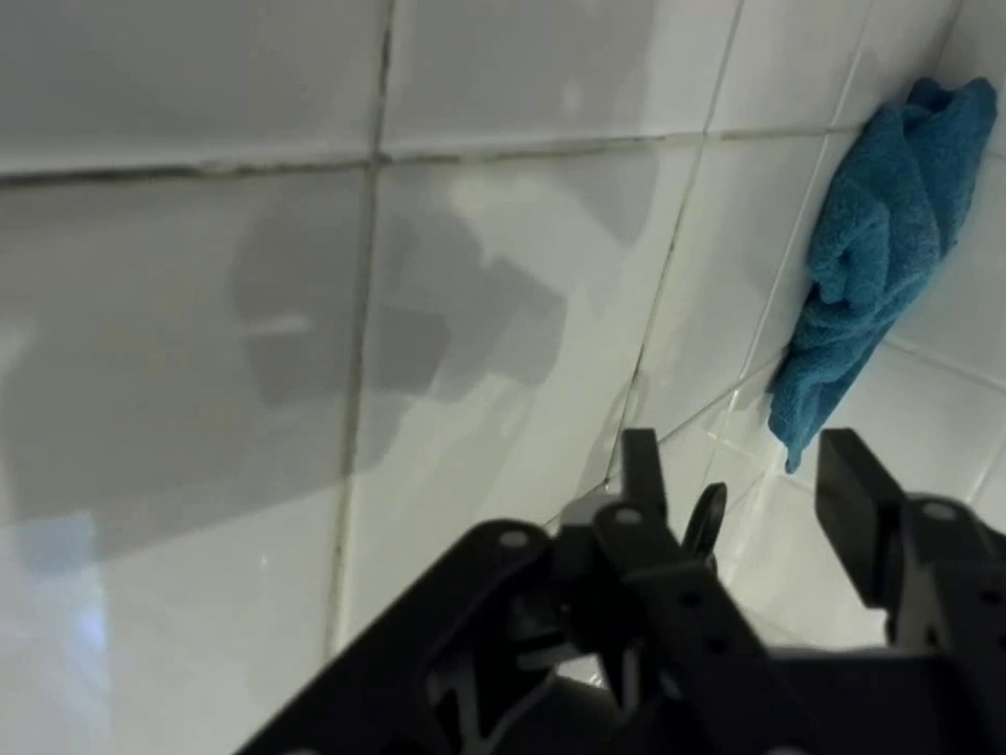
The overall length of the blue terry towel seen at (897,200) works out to 20.0 cm.
